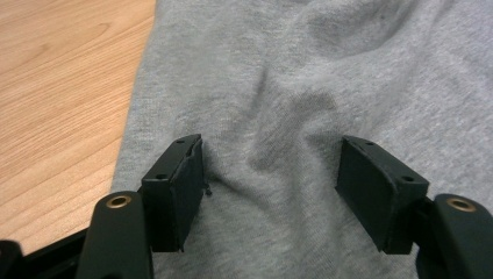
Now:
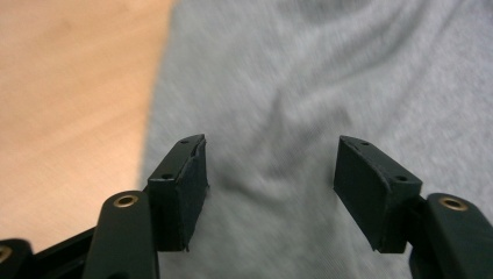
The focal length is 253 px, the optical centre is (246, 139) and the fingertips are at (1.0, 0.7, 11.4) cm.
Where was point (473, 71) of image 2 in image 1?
[487, 53]
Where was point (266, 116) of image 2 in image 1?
[250, 104]
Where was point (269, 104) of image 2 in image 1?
[253, 90]
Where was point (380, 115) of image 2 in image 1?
[379, 105]
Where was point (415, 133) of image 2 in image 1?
[422, 123]
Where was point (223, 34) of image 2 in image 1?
[204, 22]
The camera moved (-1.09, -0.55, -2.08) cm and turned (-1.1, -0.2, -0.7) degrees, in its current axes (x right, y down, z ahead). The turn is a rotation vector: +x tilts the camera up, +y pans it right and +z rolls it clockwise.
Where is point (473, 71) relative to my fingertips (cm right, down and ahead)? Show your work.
Match in image 1: (487, 53)
Lens distortion: small
Without the rotation = (487, 53) rotated by (1.1, 0.2, 0.7) degrees = (491, 50)
Shift in y = 50 - 71 = -21 px
Pixels from centre = 50 - 139 = -89 px
Depth = (focal length × move down - pixels from centre × move ahead) / shift = (253 × (-0.55) - (-89) × (-2.08)) / (-21) = (-139.15 - 185.12) / (-21) = -324.27 / (-21) = 15.4 cm
Right of the camera ≈ 14.0 cm
Down from the camera ≈ -4.2 cm
From the fingertips = (right, down, depth) - fingertips = (14.0, -4.2, 15.4) - (1.0, 0.7, 11.4) = (13.0, -4.9, 4.0) cm
If I closed now, would that point be between the fingertips? no
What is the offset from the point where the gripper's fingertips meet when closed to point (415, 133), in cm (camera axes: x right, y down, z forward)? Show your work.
Match in image 1: (422, 123)
Lens distortion: small
Without the rotation = (422, 123) rotated by (1.1, 0.2, 0.7) degrees = (424, 120)
Shift in y = 120 - 133 = -13 px
Pixels from centre = 120 - 139 = -19 px
Depth = (focal length × move down - pixels from centre × move ahead) / shift = (253 × (-0.55) - (-19) × (-2.08)) / (-13) = (-139.15 - 39.52) / (-13) = -178.67 / (-13) = 13.7 cm
Right of the camera = (x - centre x) × depth / focal length = (415 - 246) × 13.7 / 253 = 9.2 cm
Down from the camera = (y - centre y) × depth / focal length = (133 - 139) × 13.7 / 253 = -0.3 cm
From the fingertips = (right, down, depth) - fingertips = (9.2, -0.3, 13.7) - (1.0, 0.7, 11.4) = (8.2, -1.0, 2.3) cm
If I closed now, would that point be between the fingertips? no
